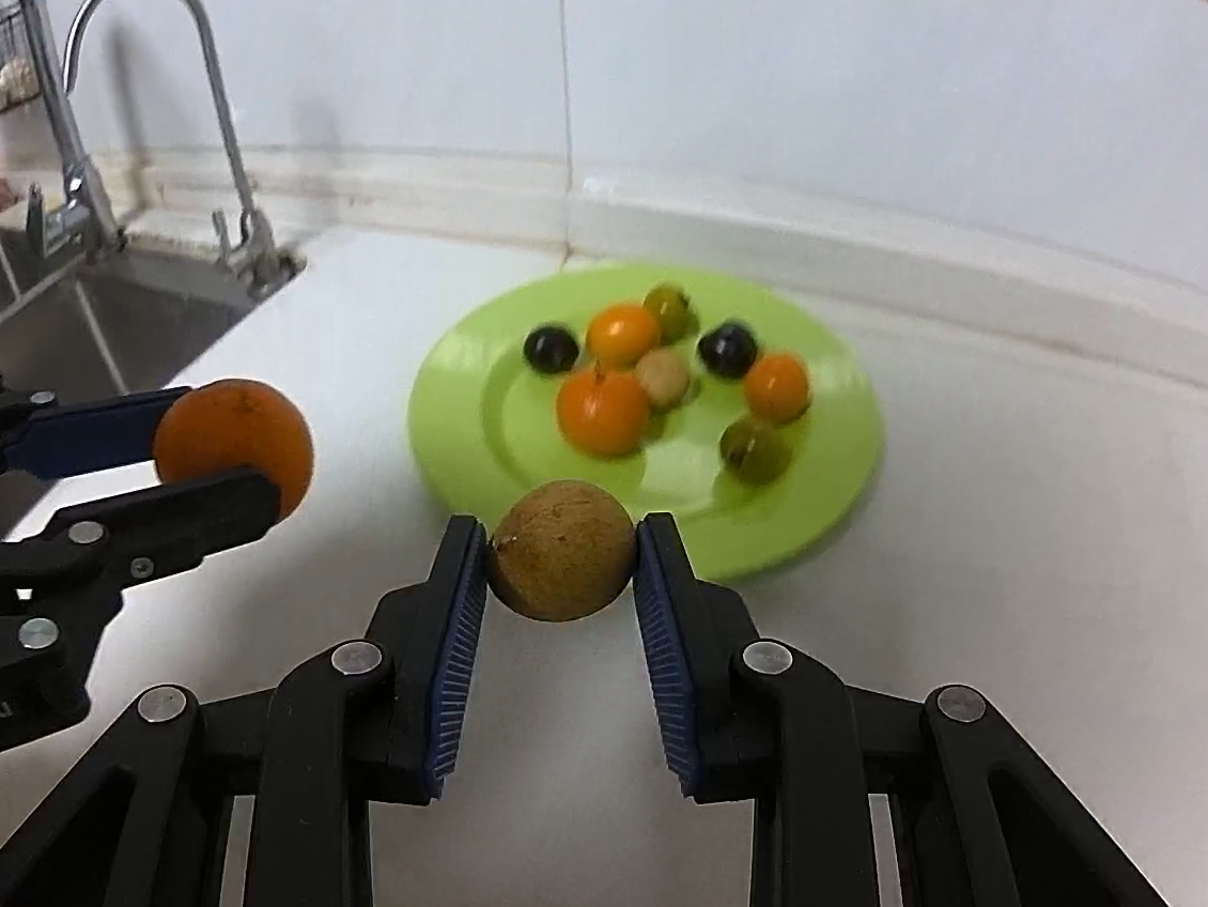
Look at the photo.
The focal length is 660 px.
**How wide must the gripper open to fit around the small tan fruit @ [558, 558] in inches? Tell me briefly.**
The small tan fruit @ [558, 558]: about 1 in.

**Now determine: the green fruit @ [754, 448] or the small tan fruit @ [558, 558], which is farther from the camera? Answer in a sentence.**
That would be the green fruit.

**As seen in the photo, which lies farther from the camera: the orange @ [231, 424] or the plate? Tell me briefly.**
the plate

